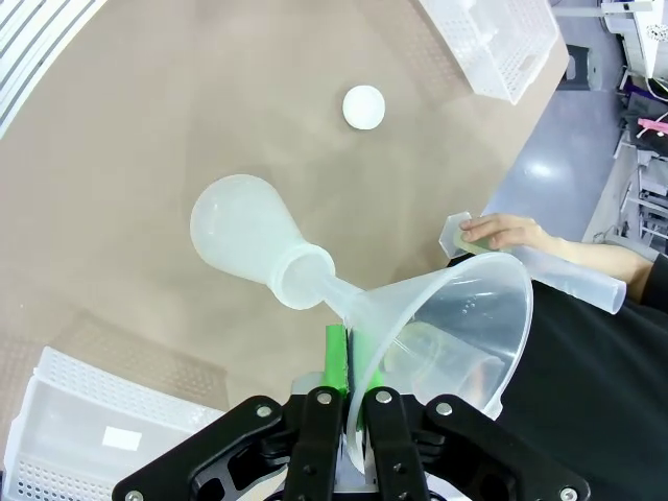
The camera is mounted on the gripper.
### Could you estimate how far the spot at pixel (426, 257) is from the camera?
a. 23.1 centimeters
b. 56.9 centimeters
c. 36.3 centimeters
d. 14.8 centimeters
b

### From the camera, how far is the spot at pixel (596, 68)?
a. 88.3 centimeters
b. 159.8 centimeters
b

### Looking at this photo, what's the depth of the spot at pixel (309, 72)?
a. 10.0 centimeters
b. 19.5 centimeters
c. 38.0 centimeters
c

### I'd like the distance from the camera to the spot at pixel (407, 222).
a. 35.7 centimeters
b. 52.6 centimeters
b

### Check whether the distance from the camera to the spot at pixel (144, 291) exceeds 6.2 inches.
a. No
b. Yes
b

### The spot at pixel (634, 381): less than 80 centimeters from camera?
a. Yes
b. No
a

